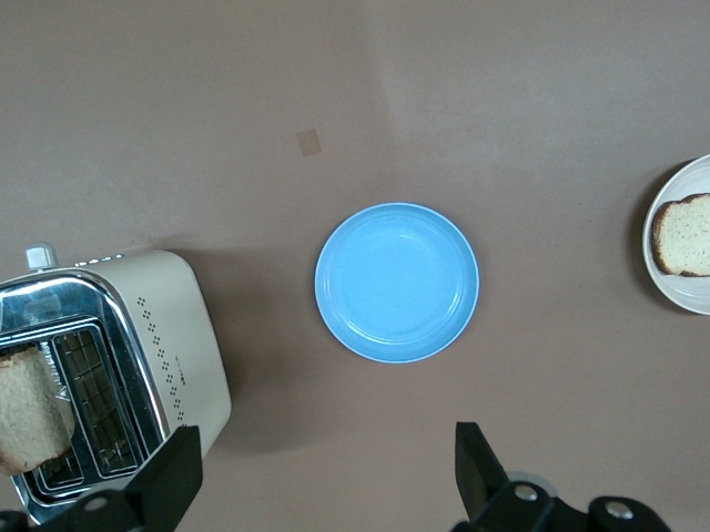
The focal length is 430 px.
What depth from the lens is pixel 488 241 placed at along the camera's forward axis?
53.7 centimetres

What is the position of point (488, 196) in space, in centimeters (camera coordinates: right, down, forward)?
(16.0, -9.1, 52.9)

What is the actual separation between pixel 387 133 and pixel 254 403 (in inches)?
15.37

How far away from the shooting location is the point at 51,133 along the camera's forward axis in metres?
0.52

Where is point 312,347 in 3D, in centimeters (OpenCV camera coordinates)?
(-6.0, 10.0, 56.1)

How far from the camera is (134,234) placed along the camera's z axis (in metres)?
0.54

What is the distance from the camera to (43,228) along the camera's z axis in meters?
0.54

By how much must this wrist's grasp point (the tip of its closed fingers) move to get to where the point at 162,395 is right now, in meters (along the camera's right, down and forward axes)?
(-0.172, 0.054, 0.234)

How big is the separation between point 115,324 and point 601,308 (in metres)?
0.55

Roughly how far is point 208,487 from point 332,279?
0.35 meters

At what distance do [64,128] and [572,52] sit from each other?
2.033 feet

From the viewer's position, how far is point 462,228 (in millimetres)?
535

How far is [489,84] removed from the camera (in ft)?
1.67

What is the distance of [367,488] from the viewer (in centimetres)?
59.2

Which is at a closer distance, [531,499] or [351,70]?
[531,499]

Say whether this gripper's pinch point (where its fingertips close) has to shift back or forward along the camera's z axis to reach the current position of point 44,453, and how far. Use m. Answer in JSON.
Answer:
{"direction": "forward", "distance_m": 0.214}

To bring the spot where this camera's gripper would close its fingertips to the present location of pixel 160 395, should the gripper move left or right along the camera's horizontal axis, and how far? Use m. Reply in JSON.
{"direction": "left", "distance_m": 0.173}

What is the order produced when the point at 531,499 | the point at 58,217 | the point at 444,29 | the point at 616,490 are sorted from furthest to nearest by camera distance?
1. the point at 616,490
2. the point at 58,217
3. the point at 444,29
4. the point at 531,499

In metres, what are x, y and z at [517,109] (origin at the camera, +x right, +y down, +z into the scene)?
(0.191, -0.194, 0.513)

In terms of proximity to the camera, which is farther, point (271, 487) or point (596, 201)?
point (271, 487)

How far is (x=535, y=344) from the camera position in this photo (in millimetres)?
556

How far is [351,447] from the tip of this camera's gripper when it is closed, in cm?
45.4

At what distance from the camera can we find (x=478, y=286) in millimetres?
537

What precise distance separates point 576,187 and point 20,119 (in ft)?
2.25

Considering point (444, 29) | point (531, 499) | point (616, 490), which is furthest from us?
point (616, 490)

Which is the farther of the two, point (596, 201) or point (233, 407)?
point (233, 407)

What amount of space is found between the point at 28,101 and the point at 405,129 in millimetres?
460
